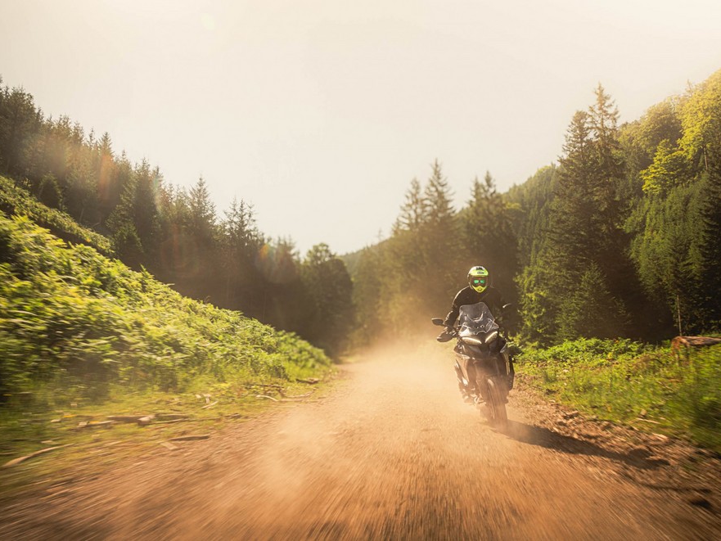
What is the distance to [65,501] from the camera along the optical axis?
2360 mm

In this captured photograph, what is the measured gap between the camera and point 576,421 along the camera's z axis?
5824 millimetres

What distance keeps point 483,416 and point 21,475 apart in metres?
5.90

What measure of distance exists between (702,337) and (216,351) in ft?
55.3

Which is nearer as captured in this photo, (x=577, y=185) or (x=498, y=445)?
(x=498, y=445)

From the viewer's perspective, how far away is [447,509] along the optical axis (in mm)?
2488

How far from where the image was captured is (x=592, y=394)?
7464mm

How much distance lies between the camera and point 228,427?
5001 millimetres

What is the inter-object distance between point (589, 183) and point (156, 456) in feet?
96.4

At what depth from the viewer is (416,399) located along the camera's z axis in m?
8.22

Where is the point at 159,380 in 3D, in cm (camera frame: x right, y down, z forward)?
(-434, 238, 707)

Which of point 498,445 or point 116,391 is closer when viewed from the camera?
point 498,445

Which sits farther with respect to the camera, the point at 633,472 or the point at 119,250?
the point at 119,250

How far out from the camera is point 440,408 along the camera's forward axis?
703 centimetres

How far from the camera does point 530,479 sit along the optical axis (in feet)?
10.3

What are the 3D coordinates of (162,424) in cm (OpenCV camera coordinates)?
(-293, 227, 483)

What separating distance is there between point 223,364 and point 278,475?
733cm

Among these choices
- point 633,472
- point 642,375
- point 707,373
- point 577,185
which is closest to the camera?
point 633,472

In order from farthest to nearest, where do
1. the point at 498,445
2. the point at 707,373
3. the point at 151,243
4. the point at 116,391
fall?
the point at 151,243, the point at 707,373, the point at 116,391, the point at 498,445

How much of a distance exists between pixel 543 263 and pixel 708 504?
99.6 feet

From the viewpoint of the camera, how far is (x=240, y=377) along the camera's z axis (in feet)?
30.5

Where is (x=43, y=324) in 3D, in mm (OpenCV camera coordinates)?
(-5737, 981, 5861)

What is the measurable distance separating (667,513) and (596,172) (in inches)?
1094
